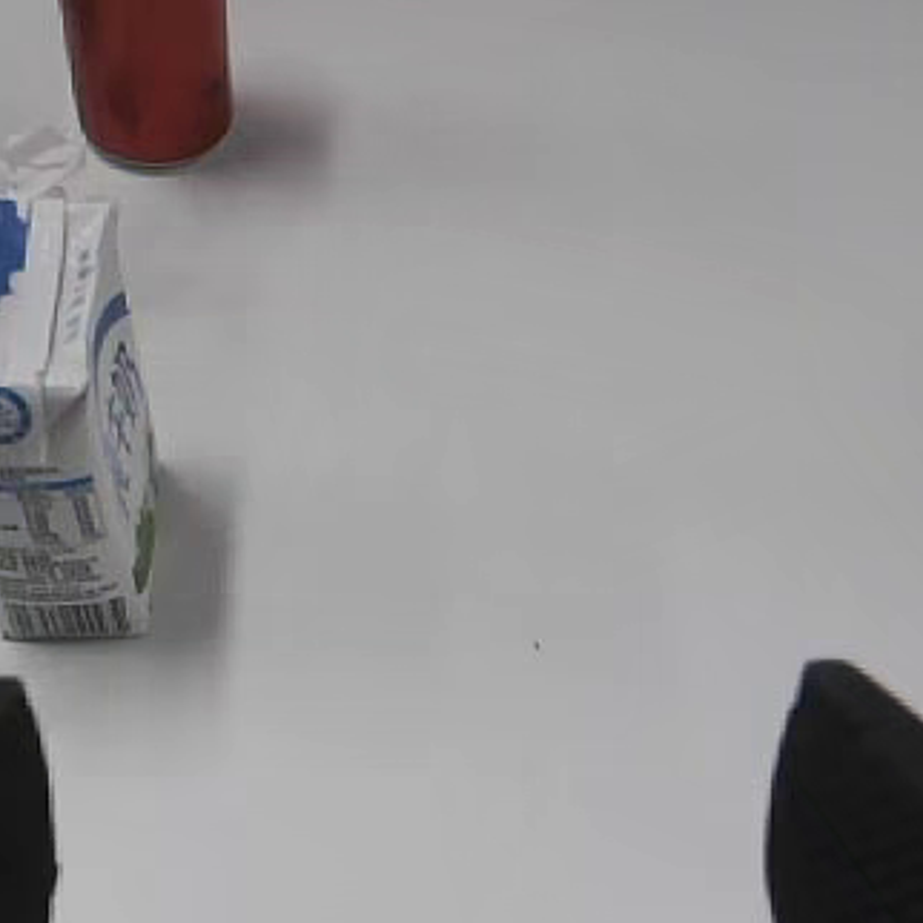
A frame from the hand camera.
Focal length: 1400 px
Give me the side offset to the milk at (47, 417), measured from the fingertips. 3.1 inches to the left
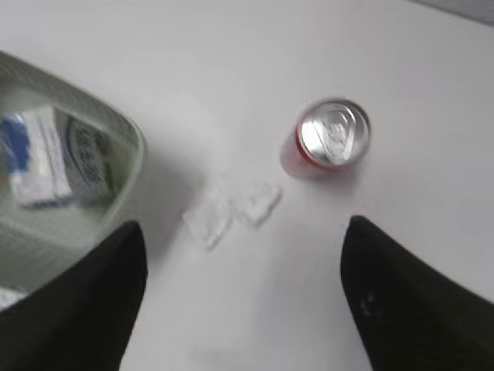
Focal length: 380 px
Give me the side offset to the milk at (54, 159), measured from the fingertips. 5.8 inches to the left
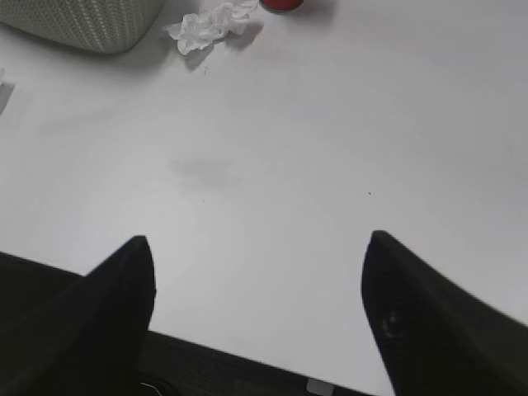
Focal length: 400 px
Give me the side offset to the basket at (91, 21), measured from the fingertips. 5.5 inches to the left
